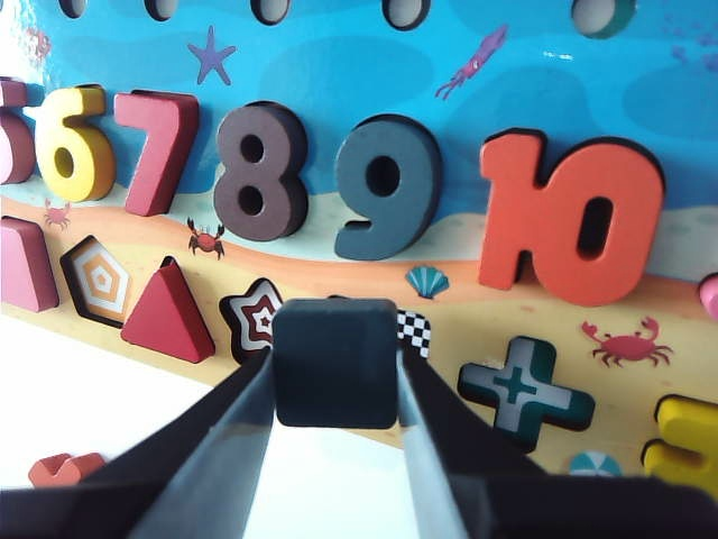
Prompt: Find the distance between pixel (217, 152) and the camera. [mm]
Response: 153 mm

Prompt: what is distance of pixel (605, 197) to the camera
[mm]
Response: 117 mm

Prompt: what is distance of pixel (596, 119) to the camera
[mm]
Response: 120 mm

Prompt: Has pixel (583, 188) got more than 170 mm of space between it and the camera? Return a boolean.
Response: False

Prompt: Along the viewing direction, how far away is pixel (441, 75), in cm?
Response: 13.0 cm

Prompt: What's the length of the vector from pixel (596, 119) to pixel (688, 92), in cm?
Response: 1.9 cm

